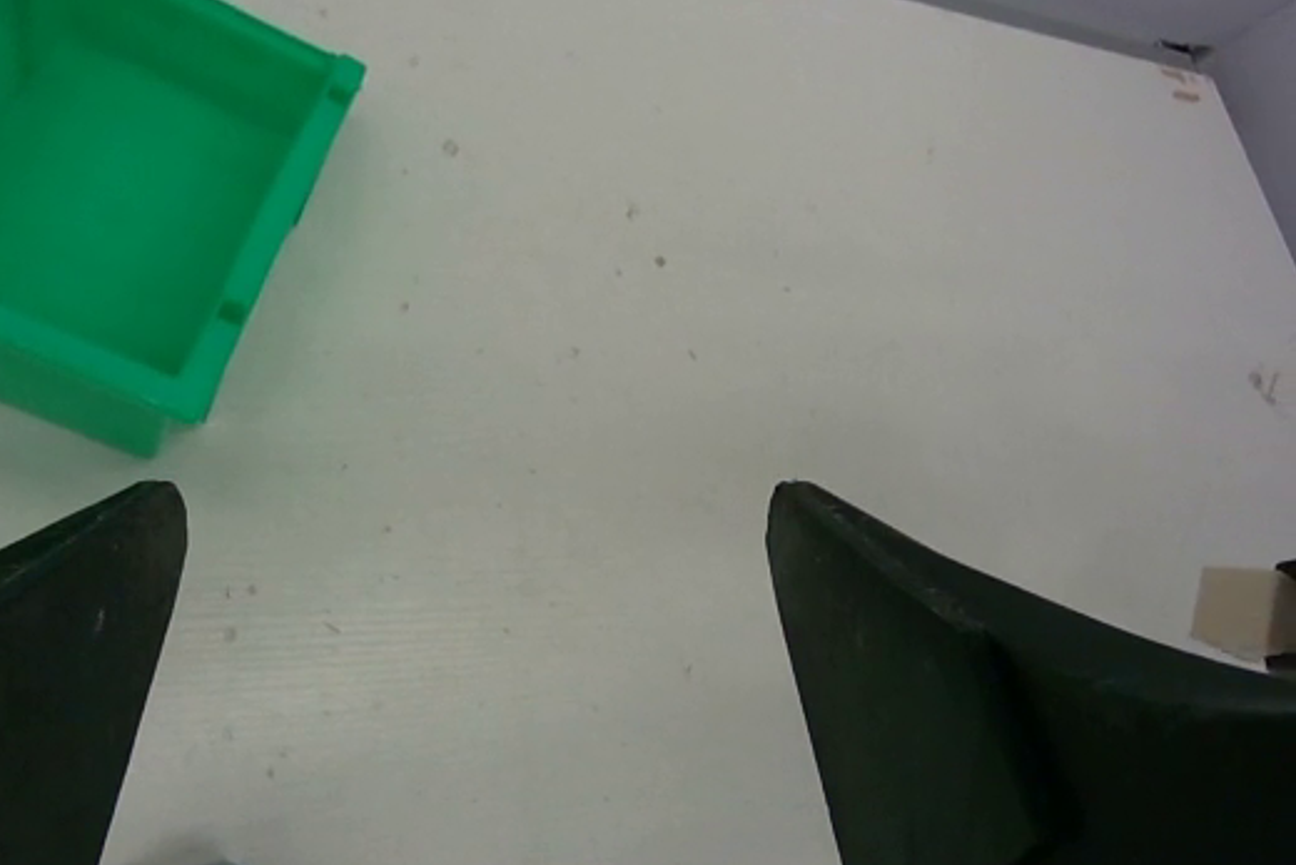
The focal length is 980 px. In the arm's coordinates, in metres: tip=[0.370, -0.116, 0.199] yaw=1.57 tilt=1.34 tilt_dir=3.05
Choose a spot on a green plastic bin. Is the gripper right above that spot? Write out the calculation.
Green plastic bin: pixel (46, 198)
Where the gripper would land: (266, 735)
Offset right in the image ≈ -0.102 m
Offset up in the image ≈ 0.180 m
Image right, in the arm's axes = (cos(yaw), sin(yaw)) = (cos(1.57), sin(1.57)) = (0.001, 1.000)
Image up, in the arm's axes = (-sin(yaw), cos(yaw)) = (-1.000, 0.001)
Move = offset right · image right + offset up · image up = -0.102 · (0.001, 1.000) + 0.180 · (-1.000, 0.001) = (-0.180, -0.102) m
New position = tip + move = (0.370, -0.116) + (-0.180, -0.102) = (0.190, -0.218) m
Length of the move = √((-0.180)² + (-0.102)²) = 0.207 m
Lined up (within 0.02 m)? 0.207 ≥ 0.02, so no
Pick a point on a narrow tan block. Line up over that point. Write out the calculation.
Narrow tan block: pixel (1247, 609)
Where the gripper would land: (266, 735)
Offset right in the image ≈ 0.359 m
Offset up in the image ≈ 0.049 m
Image right, in the arm's axes = (cos(yaw), sin(yaw)) = (cos(1.57), sin(1.57)) = (0.001, 1.000)
Image up, in the arm's axes = (-sin(yaw), cos(yaw)) = (-1.000, 0.001)
Move = offset right · image right + offset up · image up = 0.359 · (0.001, 1.000) + 0.049 · (-1.000, 0.001) = (-0.049, 0.359) m
New position = tip + move = (0.370, -0.116) + (-0.049, 0.359) = (0.321, 0.243) m
Length of the move = √((-0.049)² + 0.359²) = 0.362 m
Lined up to begin with (within 0.02 m)? 0.362 ≥ 0.02, so no
